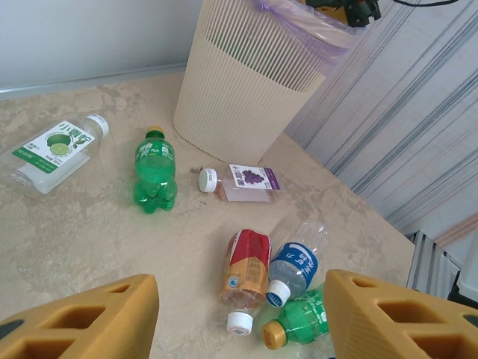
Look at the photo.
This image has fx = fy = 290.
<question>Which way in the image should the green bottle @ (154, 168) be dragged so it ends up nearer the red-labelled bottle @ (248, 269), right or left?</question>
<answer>right</answer>
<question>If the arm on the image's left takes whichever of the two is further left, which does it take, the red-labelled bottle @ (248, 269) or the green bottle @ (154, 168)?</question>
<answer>the green bottle</answer>
